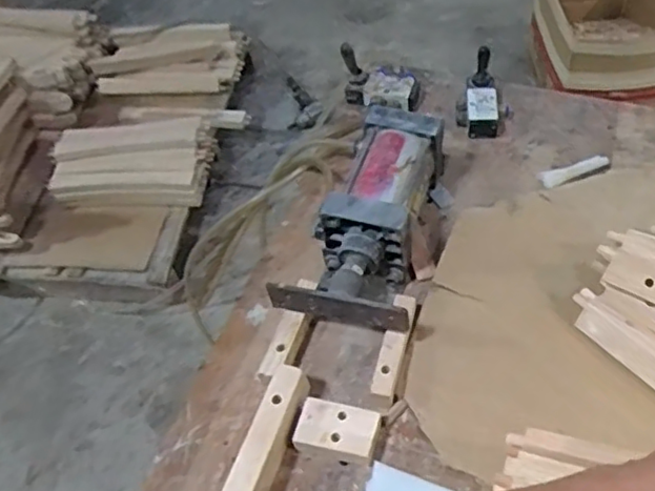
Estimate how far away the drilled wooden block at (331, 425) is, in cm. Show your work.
Endpoints: (296, 422), (378, 439)
Real size ≈ 8.3 cm
Size in the image = √((378 - 296)² + (439 - 422)²) = 84 px
Focal length ≈ 660 px
Depth = focal length × real size / size in the image = 660 × 8.3 / 84 = 65.2 cm
